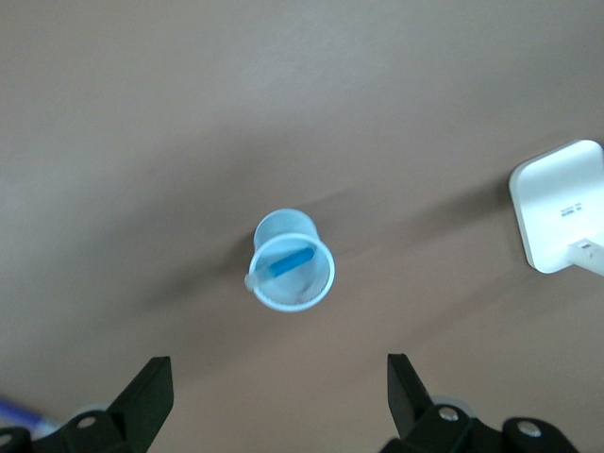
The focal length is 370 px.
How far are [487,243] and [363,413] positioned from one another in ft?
1.074

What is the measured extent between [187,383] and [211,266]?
191mm

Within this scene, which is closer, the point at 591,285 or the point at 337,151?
the point at 337,151

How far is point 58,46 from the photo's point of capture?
38.2cm

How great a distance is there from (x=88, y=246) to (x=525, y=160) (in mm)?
569

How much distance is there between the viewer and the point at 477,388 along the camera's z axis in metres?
0.586

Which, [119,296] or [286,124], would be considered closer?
[286,124]

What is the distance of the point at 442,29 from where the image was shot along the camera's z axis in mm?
413

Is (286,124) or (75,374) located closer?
(286,124)

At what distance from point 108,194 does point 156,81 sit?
14.5cm

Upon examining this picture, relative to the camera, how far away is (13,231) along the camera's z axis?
0.438m

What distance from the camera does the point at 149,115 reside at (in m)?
0.412

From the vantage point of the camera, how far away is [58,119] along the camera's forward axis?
0.403m

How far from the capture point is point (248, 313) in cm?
50.4

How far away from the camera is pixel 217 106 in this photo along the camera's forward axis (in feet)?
1.363

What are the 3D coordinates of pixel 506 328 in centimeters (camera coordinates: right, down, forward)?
(30.9, 15.5, 55.4)

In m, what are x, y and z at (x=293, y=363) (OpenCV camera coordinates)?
(-0.015, 0.200, 0.537)

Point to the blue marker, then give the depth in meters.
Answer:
(281, 264), 0.451 meters
